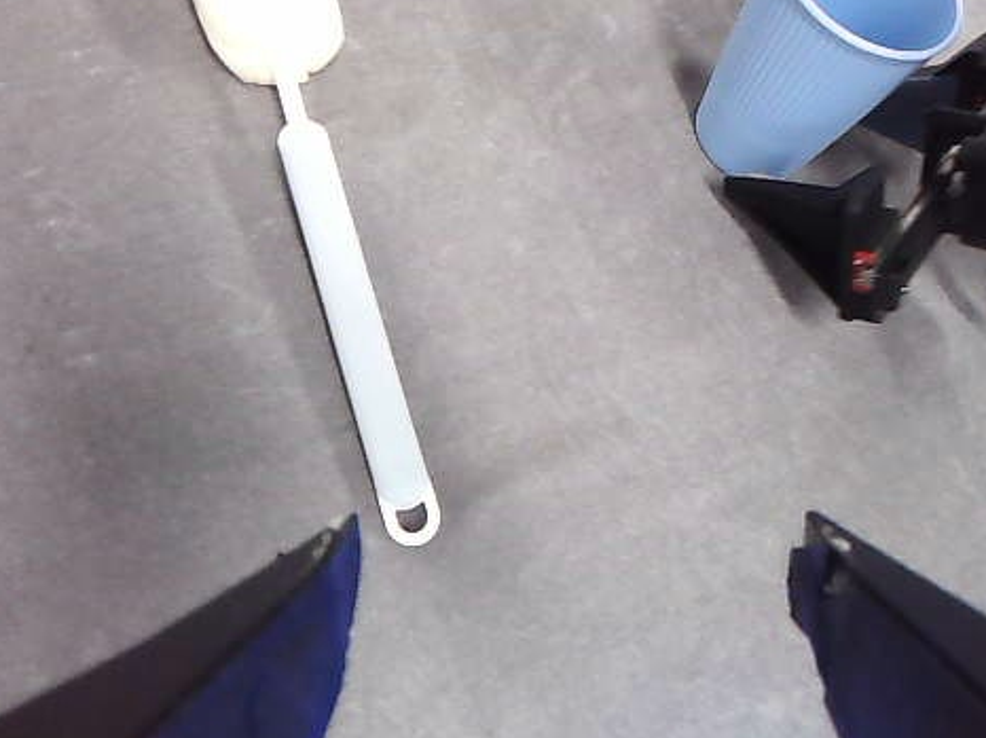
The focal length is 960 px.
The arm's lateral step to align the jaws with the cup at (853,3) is 4.8 in to the right.
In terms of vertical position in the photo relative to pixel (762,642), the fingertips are further up.
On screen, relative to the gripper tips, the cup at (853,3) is higher.
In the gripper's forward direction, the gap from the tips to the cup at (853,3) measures 13.7 in.
